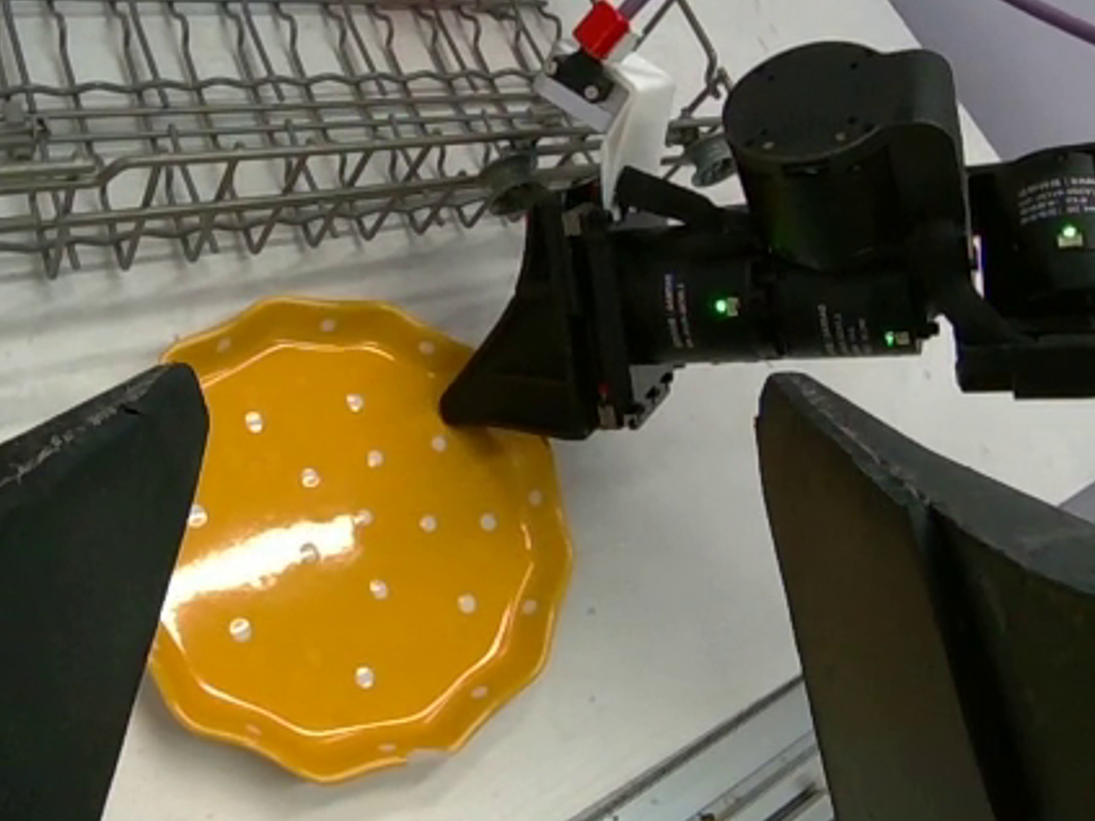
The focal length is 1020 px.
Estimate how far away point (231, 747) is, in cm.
36.7
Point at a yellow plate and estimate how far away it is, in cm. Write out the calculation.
Location: (371, 568)
Edges: (352, 772), (376, 304)
Size in pixels = √((376 − 352)² + (772 − 304)²) = 469 px
Real size ≈ 19.2 cm
Depth = focal length × real size / size in pixels = 1020 × 19.2 / 469 = 41.8 cm
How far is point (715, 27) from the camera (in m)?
0.727
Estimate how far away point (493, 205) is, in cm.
46.1
